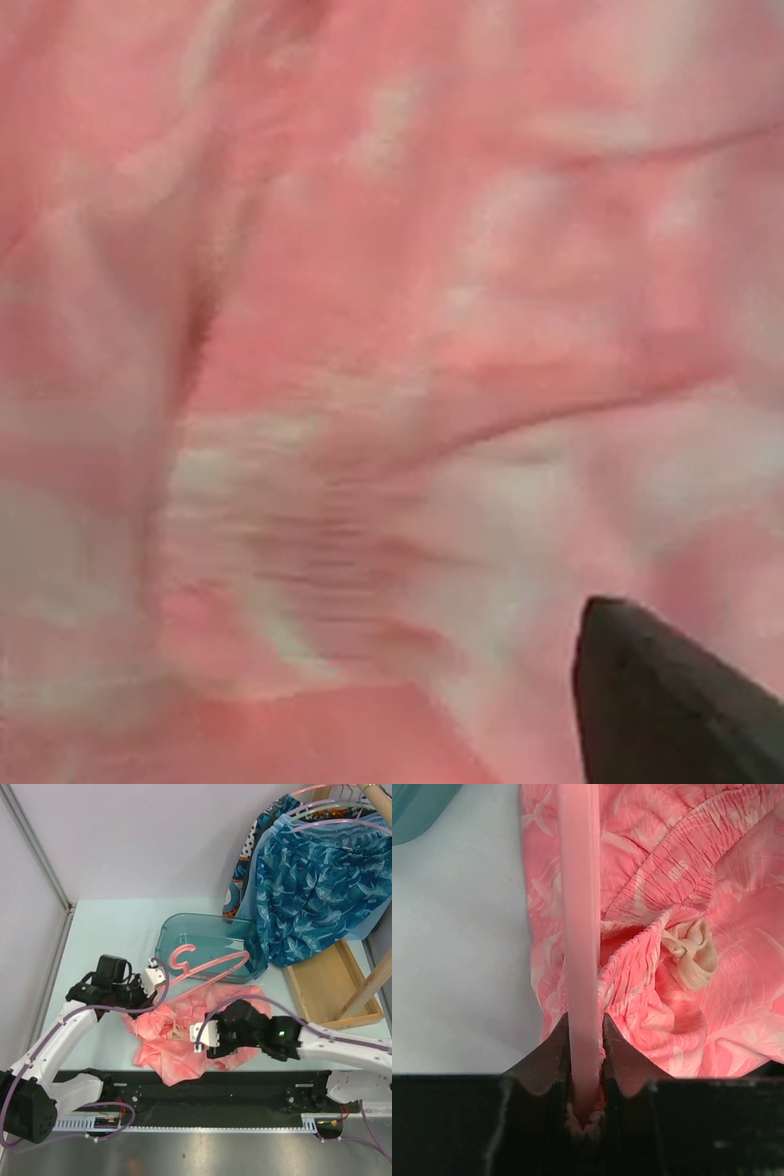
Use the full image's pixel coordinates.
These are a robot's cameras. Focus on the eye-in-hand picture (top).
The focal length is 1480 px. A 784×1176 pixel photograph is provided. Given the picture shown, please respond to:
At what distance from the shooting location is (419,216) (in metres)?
0.244

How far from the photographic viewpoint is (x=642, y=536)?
0.911 ft

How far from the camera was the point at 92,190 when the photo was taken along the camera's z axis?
0.740 feet

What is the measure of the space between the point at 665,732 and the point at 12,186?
13.8 centimetres

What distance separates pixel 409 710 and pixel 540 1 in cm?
12.1

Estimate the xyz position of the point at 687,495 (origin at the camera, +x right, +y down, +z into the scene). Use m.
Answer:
(0.054, 0.019, 0.281)

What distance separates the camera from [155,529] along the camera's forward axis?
236mm

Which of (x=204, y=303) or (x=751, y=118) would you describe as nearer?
(x=204, y=303)

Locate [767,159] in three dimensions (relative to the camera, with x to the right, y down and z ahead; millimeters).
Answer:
(68, -43, 281)

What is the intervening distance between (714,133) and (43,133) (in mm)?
121

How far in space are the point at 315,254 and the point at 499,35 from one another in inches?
1.82

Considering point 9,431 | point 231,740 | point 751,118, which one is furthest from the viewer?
point 751,118

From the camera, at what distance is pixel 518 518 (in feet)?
0.867

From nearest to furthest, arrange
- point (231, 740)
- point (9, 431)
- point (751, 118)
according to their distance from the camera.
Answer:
point (9, 431), point (231, 740), point (751, 118)

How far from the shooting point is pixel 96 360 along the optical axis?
0.749 feet

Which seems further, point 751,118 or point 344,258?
point 751,118

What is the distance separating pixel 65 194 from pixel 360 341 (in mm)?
53

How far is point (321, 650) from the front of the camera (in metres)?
0.248

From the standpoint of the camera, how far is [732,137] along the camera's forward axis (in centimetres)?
27.5

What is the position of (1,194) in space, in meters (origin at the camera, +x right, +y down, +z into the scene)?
(-0.058, -0.029, 0.216)

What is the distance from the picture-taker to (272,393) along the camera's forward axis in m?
0.238
